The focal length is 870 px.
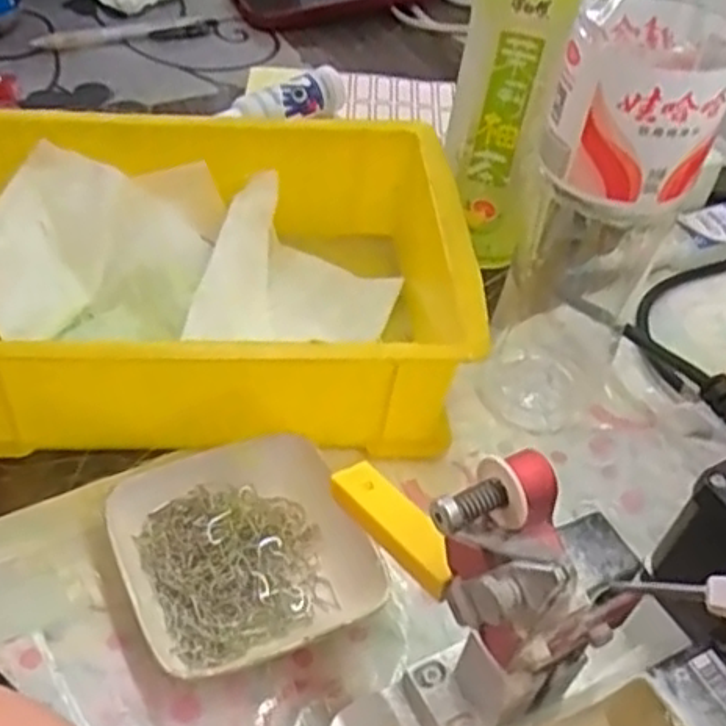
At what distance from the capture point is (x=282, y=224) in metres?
0.518

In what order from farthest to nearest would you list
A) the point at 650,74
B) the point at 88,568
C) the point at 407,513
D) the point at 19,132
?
the point at 19,132, the point at 88,568, the point at 650,74, the point at 407,513

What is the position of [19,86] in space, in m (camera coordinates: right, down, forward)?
(-0.230, -0.184, 0.584)

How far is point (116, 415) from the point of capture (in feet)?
1.227

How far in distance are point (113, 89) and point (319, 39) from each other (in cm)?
18.5

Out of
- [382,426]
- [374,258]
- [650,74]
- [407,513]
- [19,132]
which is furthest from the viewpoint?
[374,258]

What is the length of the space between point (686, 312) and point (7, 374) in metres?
0.362

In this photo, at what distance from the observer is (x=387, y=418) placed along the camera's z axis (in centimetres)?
38.5

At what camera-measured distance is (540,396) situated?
438 mm

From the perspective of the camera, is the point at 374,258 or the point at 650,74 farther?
the point at 374,258

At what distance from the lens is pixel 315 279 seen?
46.6cm

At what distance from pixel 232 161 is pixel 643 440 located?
0.256 meters

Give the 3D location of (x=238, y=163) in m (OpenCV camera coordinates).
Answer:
(-0.067, -0.107, 0.474)

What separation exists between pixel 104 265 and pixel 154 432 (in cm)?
10.3

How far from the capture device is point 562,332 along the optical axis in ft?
1.556

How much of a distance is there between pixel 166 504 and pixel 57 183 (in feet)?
0.618

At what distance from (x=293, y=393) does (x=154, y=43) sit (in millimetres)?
400

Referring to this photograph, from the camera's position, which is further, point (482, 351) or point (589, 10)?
point (482, 351)

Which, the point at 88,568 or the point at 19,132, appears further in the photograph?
the point at 19,132

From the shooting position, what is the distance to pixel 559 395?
441mm

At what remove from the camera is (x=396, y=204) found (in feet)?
1.623

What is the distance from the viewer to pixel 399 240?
0.502 metres

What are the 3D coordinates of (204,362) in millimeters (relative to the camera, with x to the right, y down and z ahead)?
(-64, 0, 346)
